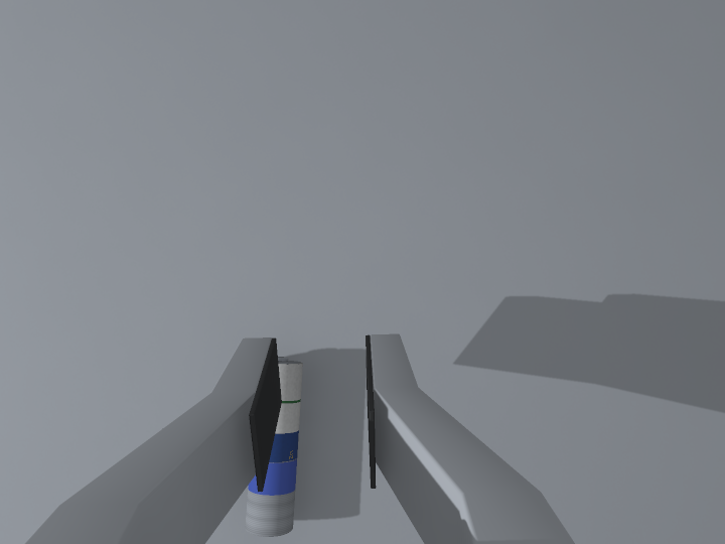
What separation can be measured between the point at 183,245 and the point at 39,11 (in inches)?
3.93

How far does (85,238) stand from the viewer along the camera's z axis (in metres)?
0.181

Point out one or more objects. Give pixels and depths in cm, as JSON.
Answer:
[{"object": "battery", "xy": [282, 467], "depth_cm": 15.9}]

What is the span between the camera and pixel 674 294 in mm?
174

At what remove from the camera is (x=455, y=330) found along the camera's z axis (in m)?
0.175

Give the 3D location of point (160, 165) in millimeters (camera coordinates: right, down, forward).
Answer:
(-69, -36, 183)

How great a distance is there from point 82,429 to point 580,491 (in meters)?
0.160

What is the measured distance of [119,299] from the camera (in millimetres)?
179

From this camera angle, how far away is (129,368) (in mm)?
176

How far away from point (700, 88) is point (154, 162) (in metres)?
0.186

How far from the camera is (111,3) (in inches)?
7.49

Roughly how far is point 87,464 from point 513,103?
0.184 m

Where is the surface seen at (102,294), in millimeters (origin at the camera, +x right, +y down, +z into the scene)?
(-86, 8, 179)

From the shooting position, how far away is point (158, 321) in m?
0.178

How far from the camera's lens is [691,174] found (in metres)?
0.178
